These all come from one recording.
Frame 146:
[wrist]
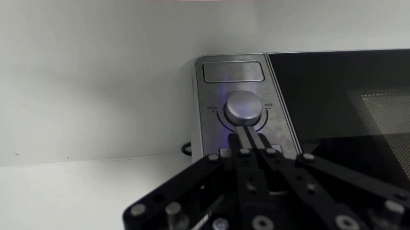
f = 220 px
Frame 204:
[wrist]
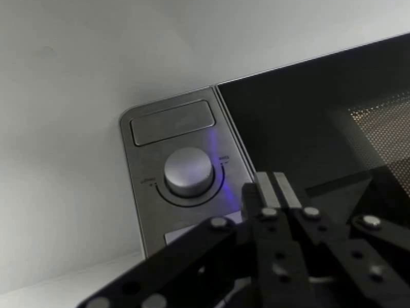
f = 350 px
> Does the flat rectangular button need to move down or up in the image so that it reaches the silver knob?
Down
